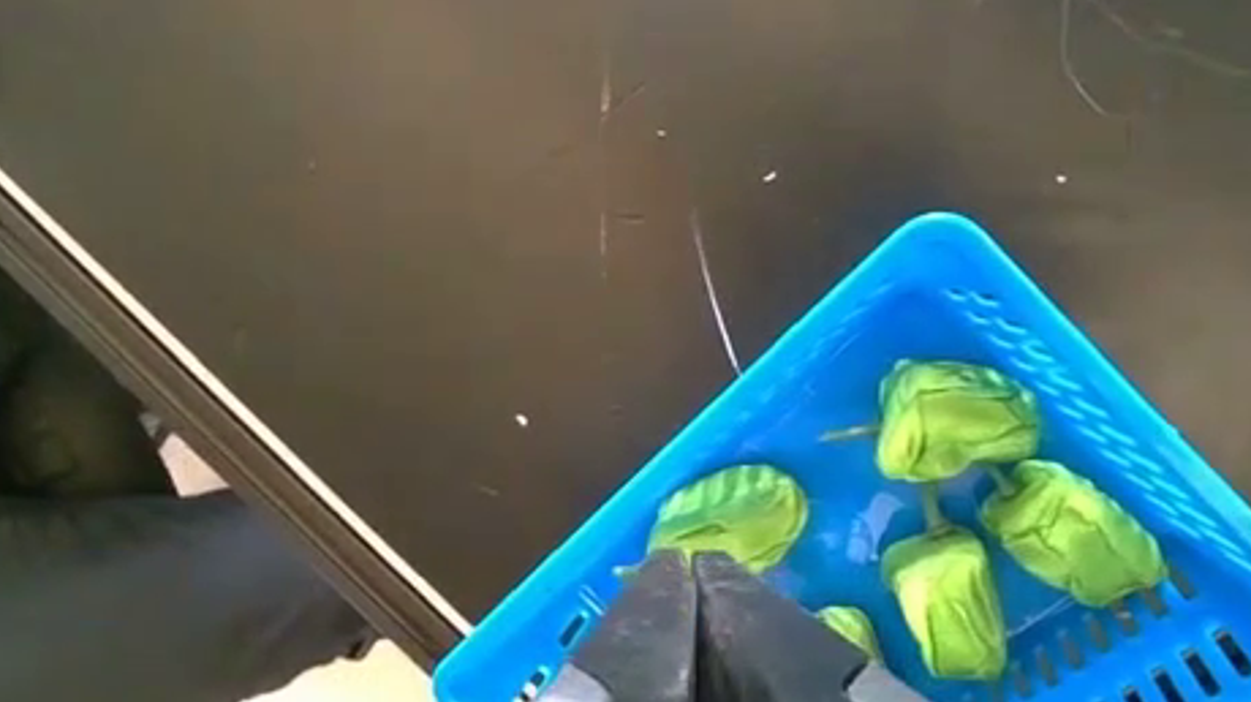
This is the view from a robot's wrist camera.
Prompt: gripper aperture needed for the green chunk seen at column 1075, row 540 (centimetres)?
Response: 2.3 centimetres wide.

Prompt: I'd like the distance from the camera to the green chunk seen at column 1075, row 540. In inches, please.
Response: Maybe 7.6 inches.

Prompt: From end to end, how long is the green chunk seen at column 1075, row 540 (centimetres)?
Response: 3.6 centimetres, roughly.

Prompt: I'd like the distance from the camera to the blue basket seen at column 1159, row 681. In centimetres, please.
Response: The camera is 18.6 centimetres from the blue basket seen at column 1159, row 681.

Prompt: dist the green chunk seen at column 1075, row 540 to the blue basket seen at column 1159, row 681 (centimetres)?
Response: Approximately 3.4 centimetres.

